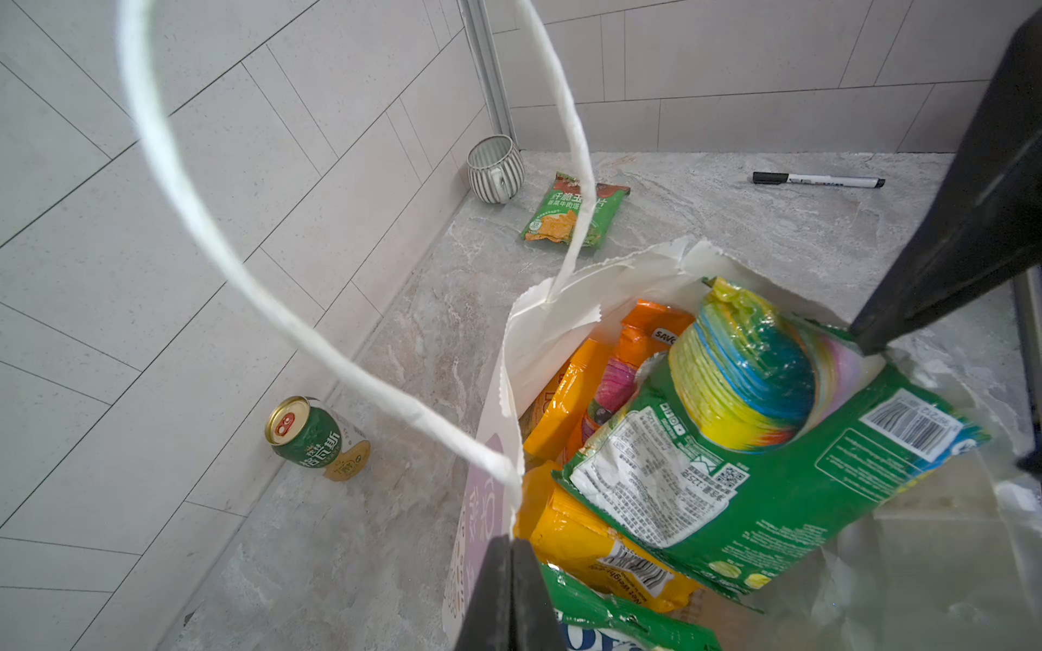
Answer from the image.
Compared with the striped mug, does the glossy green packet near column 605, row 622 have more room between it and the photo's bottom edge?
=> no
Tearing strips off a print of this image starting at its top, which of the striped mug or the glossy green packet near column 605, row 622 is torn away first?
=> the striped mug
